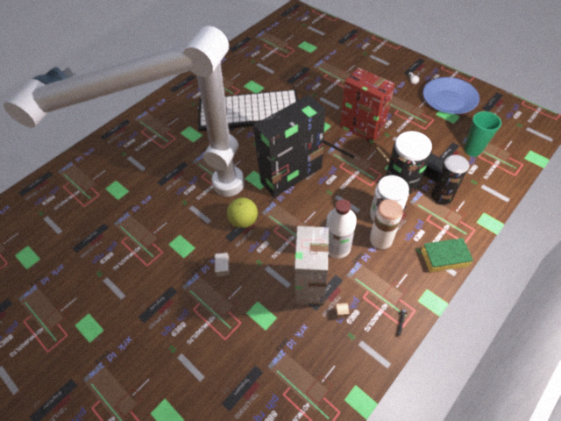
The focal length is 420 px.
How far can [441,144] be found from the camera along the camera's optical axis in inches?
45.82

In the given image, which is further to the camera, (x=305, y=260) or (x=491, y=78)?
(x=491, y=78)

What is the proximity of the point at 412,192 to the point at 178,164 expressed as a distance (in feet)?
2.06

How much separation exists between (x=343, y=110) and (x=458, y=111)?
0.34 meters

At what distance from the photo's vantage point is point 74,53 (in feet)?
8.19

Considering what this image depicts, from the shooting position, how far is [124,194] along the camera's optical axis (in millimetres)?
1113

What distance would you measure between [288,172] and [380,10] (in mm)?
2020

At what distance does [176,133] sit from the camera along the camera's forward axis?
1.23m

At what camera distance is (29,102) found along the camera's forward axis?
0.77m

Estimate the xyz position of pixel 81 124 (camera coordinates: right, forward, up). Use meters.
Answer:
(-1.016, 2.149, 0.435)

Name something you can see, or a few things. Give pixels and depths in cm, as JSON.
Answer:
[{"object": "bottle", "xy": [340, 229], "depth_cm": 88.0}, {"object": "can", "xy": [386, 224], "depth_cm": 89.6}, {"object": "plate", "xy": [450, 95], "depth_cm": 126.6}, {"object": "box", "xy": [311, 265], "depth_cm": 78.2}]

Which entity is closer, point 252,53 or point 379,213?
point 379,213

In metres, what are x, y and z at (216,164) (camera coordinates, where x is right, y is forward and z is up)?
(-0.150, 0.998, 0.109)

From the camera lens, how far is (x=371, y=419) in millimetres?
1336

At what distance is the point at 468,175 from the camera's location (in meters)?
1.10

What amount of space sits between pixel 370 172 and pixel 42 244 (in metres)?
0.85

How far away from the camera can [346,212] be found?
854 millimetres

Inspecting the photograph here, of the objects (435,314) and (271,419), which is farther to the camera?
(435,314)
